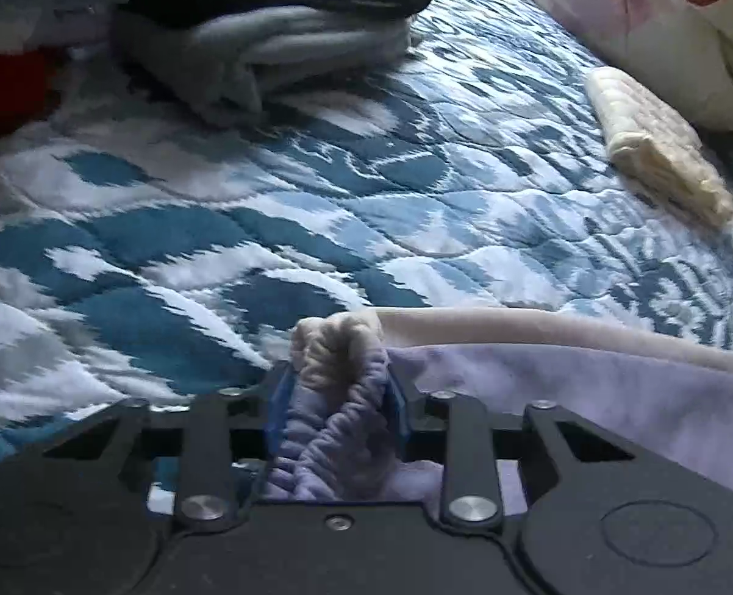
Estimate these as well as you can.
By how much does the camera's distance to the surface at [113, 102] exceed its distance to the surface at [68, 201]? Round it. 0.04 metres.
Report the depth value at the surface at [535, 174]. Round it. 0.32 metres.
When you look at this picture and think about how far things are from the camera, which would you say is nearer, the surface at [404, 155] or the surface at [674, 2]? The surface at [404, 155].
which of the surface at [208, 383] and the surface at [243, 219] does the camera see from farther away The surface at [243, 219].
